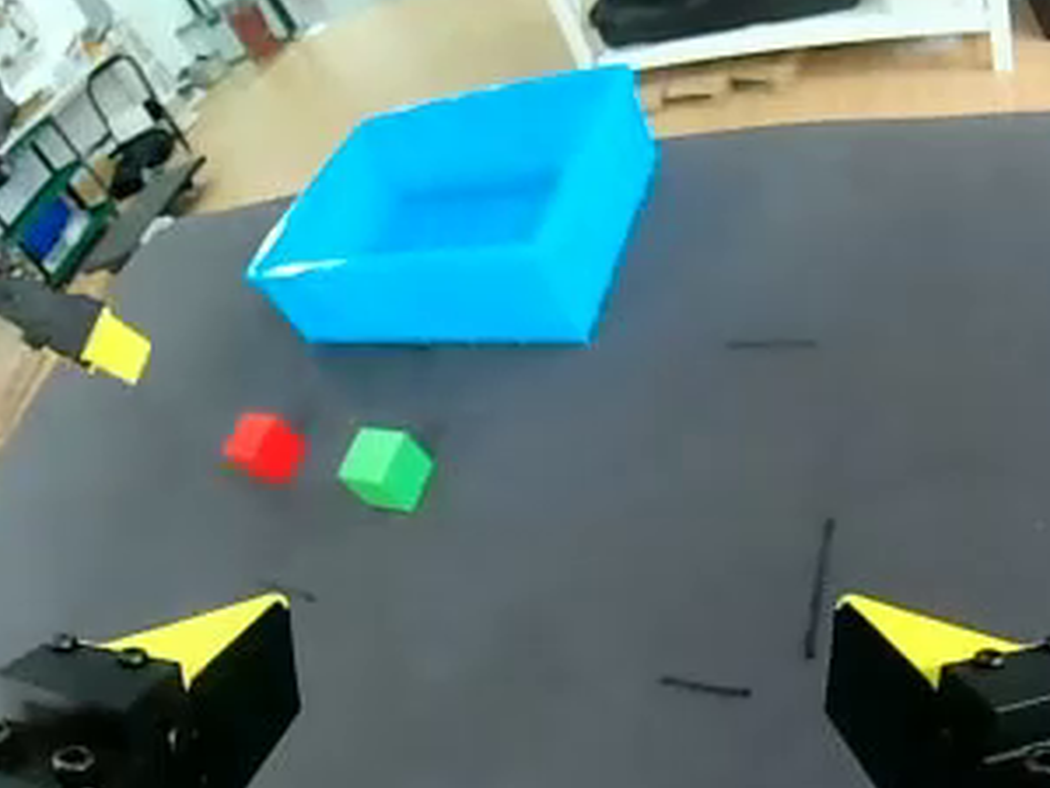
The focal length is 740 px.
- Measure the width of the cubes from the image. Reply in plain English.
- 0.046 m wide.
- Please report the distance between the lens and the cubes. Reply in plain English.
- 0.345 m or so.
